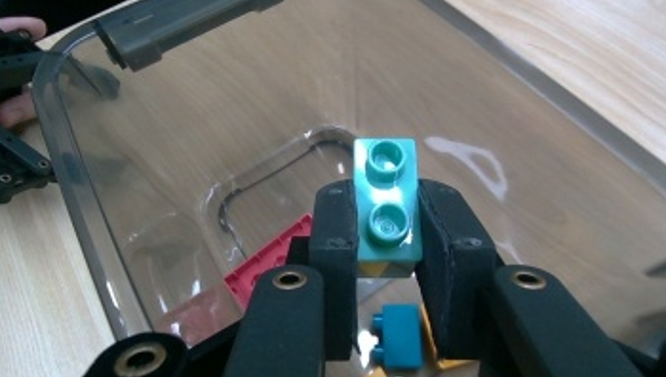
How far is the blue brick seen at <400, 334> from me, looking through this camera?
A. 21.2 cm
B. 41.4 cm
A
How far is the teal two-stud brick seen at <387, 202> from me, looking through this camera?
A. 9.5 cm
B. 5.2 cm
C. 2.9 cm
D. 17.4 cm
A
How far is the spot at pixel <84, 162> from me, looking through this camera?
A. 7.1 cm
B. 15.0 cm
B
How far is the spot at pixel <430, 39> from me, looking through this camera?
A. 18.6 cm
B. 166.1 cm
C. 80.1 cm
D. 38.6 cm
A
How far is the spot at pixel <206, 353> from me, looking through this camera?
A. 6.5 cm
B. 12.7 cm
A
